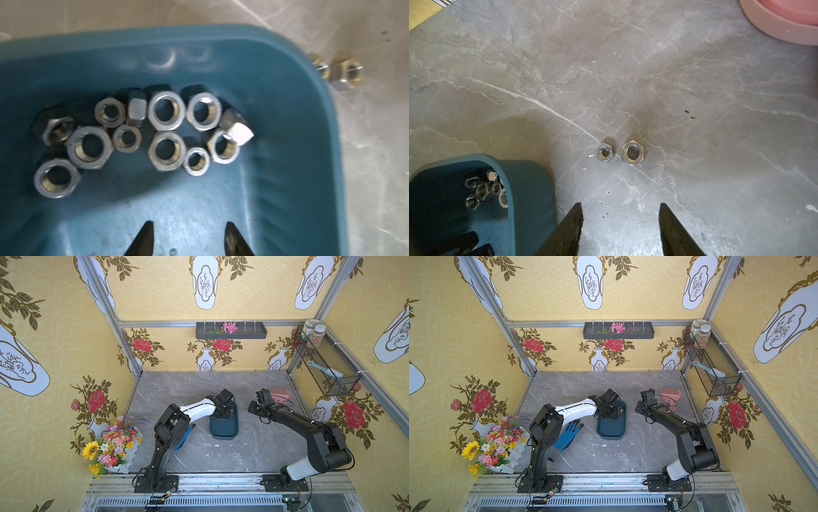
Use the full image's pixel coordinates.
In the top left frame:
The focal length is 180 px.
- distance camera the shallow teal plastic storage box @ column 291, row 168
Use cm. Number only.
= 11.5
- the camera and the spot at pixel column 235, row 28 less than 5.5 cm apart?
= No.
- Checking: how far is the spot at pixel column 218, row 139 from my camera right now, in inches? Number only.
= 5.2
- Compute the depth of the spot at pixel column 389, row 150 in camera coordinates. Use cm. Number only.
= 21.1
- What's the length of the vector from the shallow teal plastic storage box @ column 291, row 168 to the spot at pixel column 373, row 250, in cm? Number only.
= 19.2
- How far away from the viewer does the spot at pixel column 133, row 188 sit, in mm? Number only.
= 120
